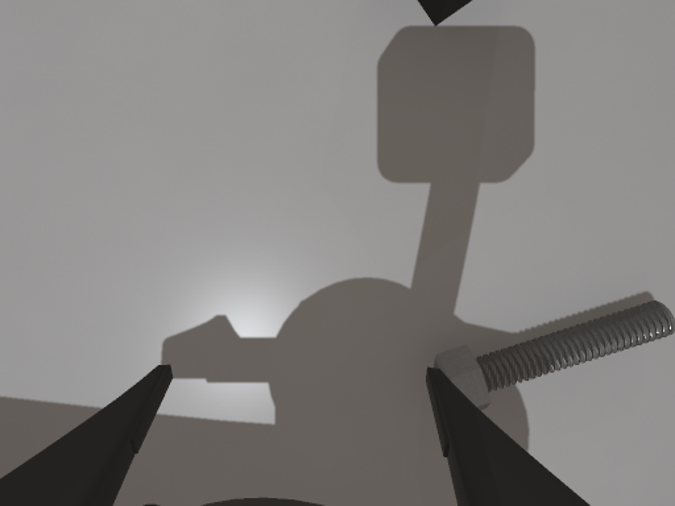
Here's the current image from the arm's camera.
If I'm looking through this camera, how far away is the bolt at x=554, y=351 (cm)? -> Approximately 14.5 centimetres.
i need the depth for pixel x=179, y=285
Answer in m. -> About 0.156 metres.
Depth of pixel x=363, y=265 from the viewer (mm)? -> Its depth is about 157 millimetres.
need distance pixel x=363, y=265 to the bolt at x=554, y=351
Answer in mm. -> Looks like 66 millimetres.
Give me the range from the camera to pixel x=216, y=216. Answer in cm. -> 15.6 centimetres, roughly.
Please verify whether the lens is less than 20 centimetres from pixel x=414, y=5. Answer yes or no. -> yes
